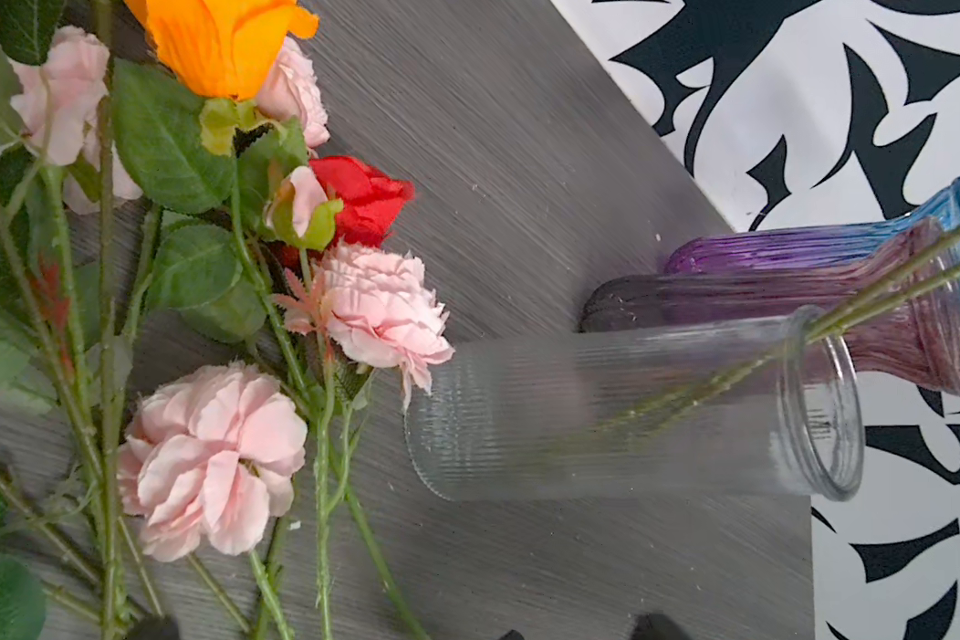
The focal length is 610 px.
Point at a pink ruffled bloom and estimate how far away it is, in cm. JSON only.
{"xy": [220, 433], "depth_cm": 23.0}
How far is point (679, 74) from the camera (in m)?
0.61
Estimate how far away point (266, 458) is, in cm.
24.9
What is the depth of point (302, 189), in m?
0.25
